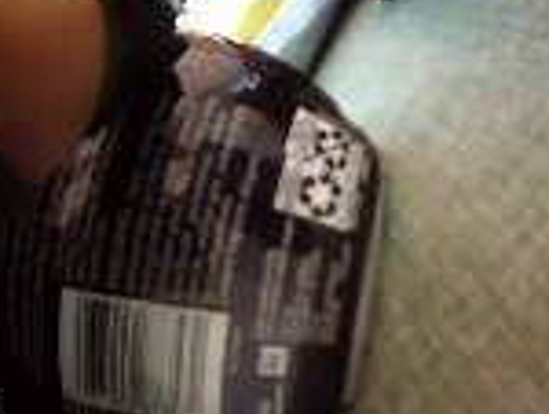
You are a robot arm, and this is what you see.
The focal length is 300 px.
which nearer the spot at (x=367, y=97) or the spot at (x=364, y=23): The spot at (x=367, y=97).
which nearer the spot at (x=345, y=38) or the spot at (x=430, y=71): The spot at (x=430, y=71).
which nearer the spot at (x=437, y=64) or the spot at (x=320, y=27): The spot at (x=437, y=64).
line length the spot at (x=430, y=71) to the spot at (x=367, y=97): 0.033 metres.
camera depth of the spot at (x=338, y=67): 0.149 metres.
